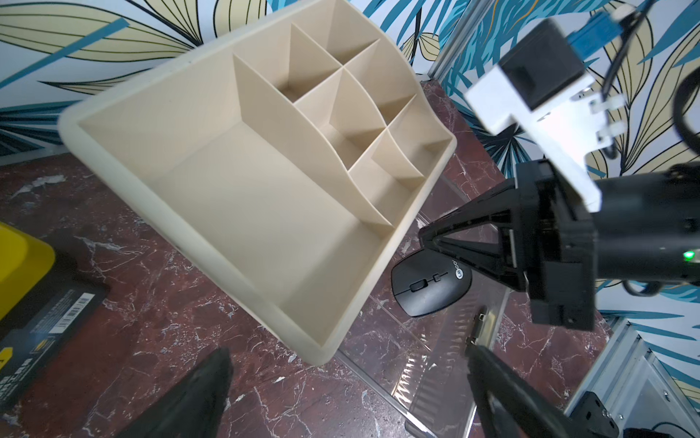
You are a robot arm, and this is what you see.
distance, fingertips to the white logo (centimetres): 18.5
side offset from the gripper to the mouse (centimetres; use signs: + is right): 7.2
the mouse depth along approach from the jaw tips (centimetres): 11.9
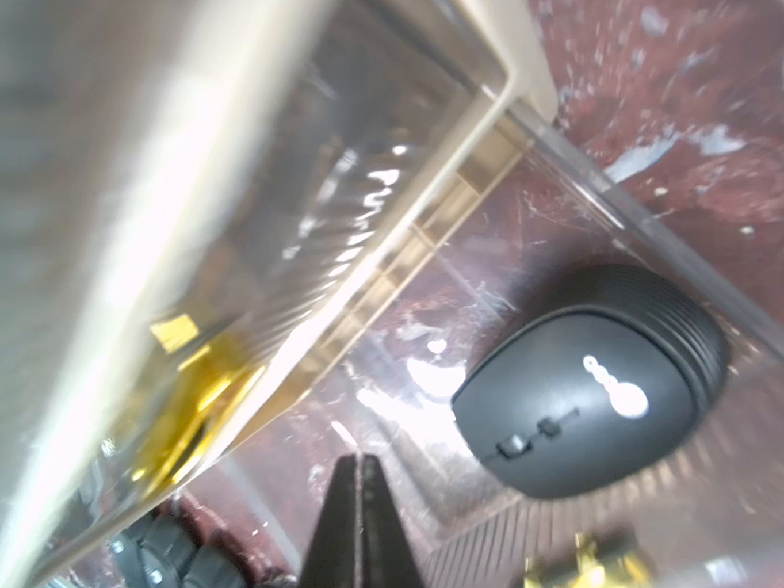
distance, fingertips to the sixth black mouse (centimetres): 8.2
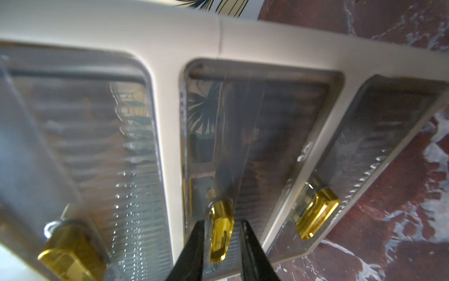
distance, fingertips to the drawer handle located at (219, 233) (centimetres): 0.8
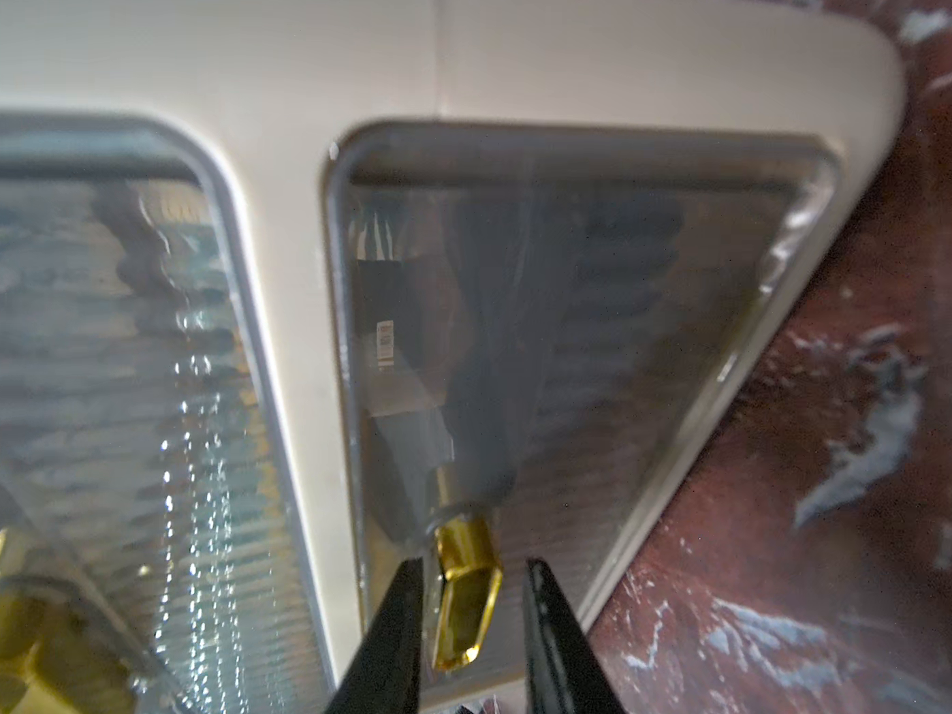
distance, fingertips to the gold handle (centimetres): 0.3
